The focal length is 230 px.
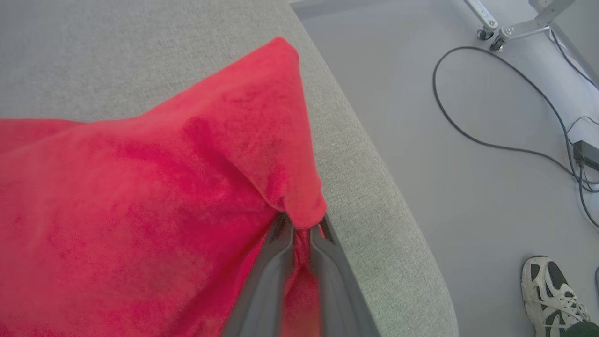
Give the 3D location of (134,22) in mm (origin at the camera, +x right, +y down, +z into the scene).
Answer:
(-169, -165, 229)

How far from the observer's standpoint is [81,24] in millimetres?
219

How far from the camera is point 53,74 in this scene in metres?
0.190

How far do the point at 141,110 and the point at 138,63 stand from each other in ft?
0.180

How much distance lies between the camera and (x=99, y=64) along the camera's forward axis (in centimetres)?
20.0

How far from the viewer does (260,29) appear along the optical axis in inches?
9.71

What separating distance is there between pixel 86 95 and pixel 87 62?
41mm

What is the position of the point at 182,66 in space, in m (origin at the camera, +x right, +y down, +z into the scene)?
(-0.108, -0.109, 0.212)

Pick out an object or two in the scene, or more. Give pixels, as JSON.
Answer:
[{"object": "garment", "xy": [140, 201]}, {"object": "black cable", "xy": [491, 136]}]

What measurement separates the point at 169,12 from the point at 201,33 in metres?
0.051

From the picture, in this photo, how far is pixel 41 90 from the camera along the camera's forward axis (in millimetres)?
182

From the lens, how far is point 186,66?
0.698ft

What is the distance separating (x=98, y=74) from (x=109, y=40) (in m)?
0.046

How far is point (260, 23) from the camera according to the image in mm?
249

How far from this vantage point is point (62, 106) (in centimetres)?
17.8
